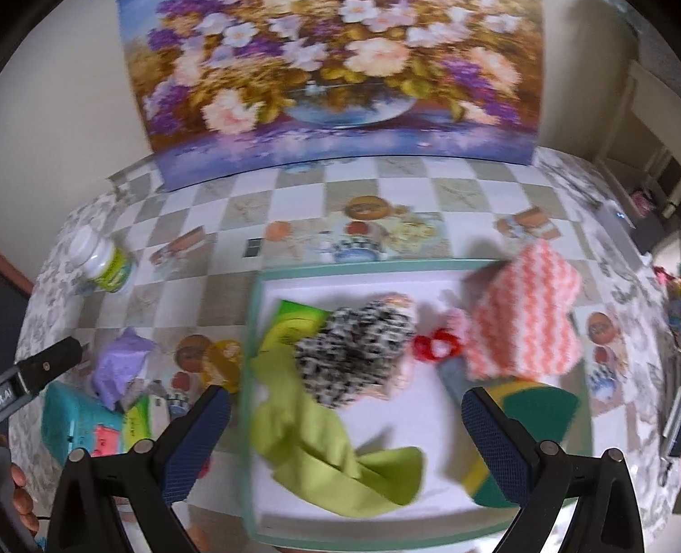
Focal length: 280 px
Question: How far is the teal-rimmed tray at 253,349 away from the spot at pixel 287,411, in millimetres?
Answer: 57

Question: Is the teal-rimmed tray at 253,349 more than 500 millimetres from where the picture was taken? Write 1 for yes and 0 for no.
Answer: 0

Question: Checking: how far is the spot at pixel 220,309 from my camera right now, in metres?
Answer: 0.264

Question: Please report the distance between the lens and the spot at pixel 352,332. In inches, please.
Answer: 7.3

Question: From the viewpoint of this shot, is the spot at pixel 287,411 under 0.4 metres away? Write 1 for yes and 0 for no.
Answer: 1

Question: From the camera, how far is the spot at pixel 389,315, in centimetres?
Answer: 18.1

